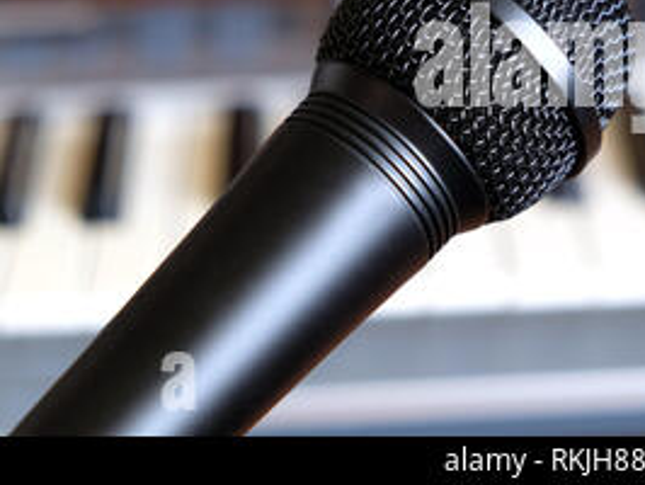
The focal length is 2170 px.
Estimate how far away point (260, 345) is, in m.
0.441
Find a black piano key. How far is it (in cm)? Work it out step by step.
Pixel: (107, 168)
Endpoints: (98, 219), (117, 112)
Span in the image = √((117 − 98)² + (219 − 112)²) = 109 px
Physical span ≈ 4.1 cm
Depth = focal length × physical span ÷ span in the image = 2170 × 4.1 ÷ 109 = 81.6 cm
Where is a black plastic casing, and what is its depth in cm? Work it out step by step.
Pixel: (277, 267)
Endpoints: (15, 432), (437, 127)
Span in the image = √((437 − 15)² + (432 − 127)²) = 521 px
Physical span ≈ 10.7 cm
Depth = focal length × physical span ÷ span in the image = 2170 × 10.7 ÷ 521 = 44.6 cm
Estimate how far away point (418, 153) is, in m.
0.462
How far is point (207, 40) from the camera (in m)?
0.900
